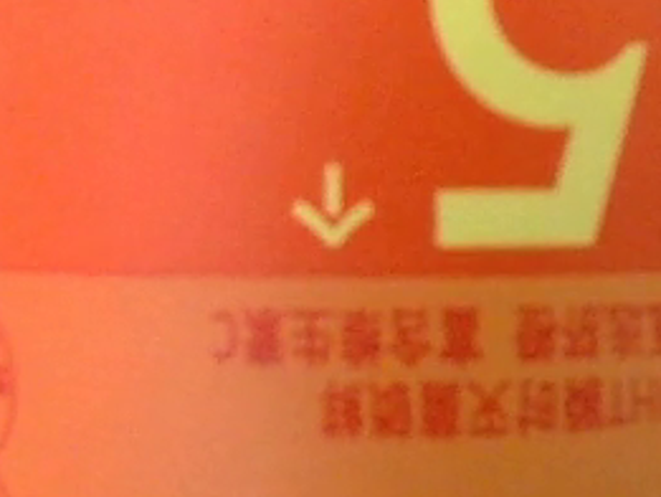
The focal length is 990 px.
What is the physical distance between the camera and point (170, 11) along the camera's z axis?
48mm

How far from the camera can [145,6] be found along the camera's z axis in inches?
1.89

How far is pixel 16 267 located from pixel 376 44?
2.2 cm

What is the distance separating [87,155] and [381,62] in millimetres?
15

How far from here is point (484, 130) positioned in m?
0.047

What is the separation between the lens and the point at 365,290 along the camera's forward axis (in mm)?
47

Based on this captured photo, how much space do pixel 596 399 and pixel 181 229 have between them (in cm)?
2.2

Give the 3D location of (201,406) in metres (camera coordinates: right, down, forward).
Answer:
(-0.006, 0.008, 0.048)

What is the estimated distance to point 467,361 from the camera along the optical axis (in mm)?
46

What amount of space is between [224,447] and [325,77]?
18 mm

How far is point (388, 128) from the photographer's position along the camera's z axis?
0.046 m

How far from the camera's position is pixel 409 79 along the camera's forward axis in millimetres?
46

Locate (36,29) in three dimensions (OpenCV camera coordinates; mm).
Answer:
(-15, -11, 51)

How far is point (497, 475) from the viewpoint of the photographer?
0.046 metres

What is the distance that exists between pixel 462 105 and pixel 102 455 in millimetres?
25

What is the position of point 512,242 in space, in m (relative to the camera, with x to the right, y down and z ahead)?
(0.009, 0.000, 0.047)

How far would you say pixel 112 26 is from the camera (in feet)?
0.160
